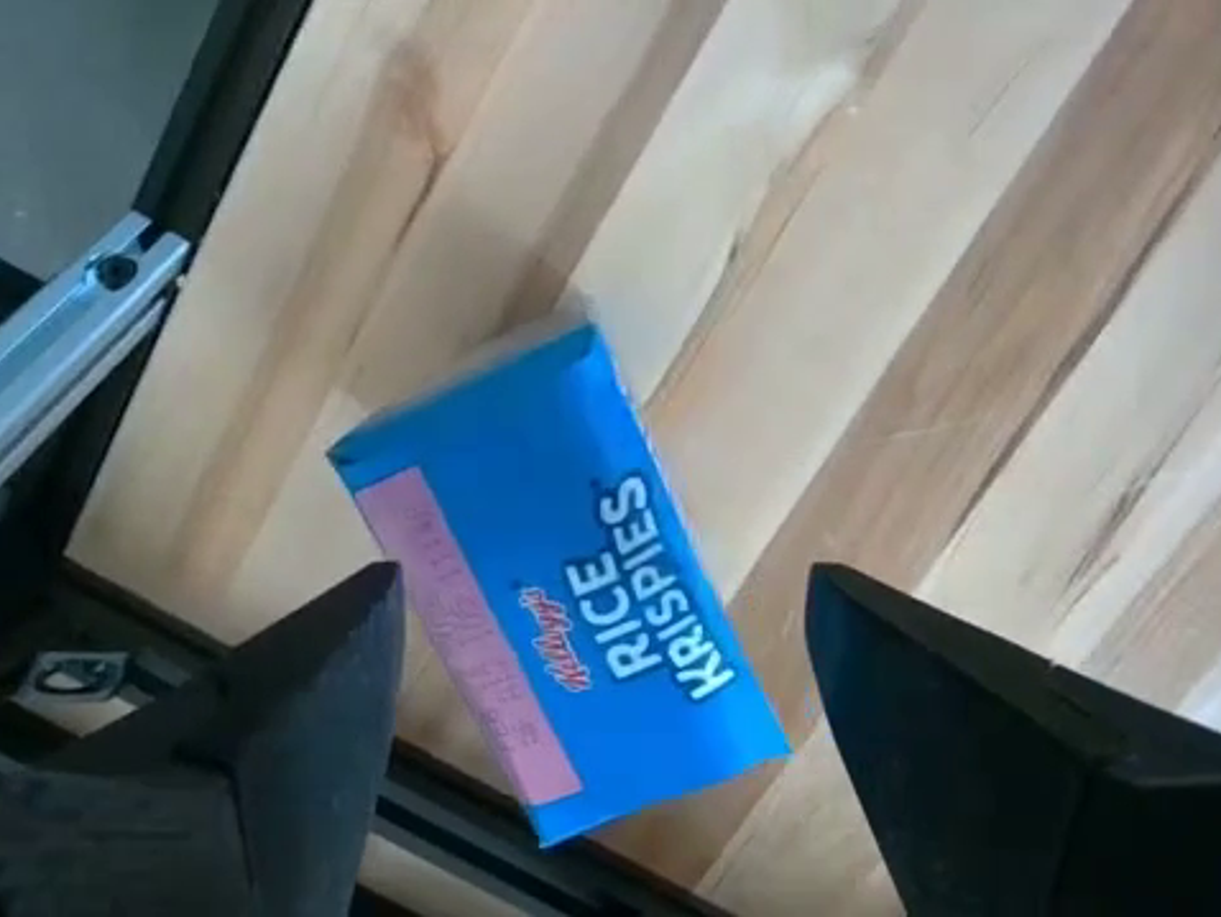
What is the real-world size of the blue cereal box at its longest? 68 millimetres
Tell me how wide the blue cereal box is. 38 millimetres
How far off is the blue cereal box from whoever took this picture? 112 millimetres
